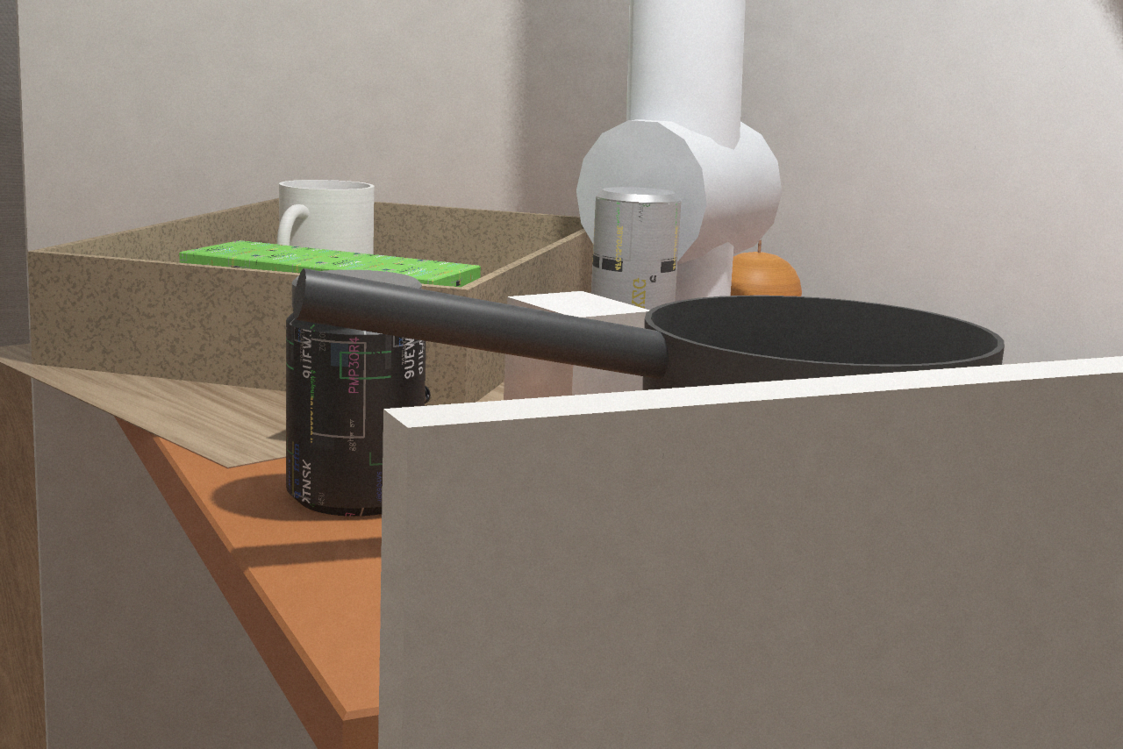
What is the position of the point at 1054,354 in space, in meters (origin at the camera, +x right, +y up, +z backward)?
(0.394, 0.016, -1.154)

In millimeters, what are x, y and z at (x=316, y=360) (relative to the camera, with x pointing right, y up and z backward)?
(-113, 6, -663)

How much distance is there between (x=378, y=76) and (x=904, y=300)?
550 mm

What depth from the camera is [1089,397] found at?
477mm

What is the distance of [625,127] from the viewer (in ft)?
3.081

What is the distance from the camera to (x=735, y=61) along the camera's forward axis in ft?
3.103

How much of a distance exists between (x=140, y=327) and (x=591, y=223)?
0.990 ft

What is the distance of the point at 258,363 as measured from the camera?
909 mm

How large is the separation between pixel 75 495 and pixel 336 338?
81.9cm

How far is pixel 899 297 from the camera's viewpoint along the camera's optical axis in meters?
1.325

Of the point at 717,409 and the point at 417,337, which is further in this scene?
the point at 417,337

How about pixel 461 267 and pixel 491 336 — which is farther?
pixel 461 267

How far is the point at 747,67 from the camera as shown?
153.2 cm

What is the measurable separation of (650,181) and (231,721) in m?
0.847

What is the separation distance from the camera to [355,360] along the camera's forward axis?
660mm

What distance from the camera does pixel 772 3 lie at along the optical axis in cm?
148.3

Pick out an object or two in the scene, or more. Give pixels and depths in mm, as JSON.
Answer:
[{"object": "jar", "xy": [345, 406], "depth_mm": 664}]

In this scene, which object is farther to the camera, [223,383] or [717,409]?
[223,383]
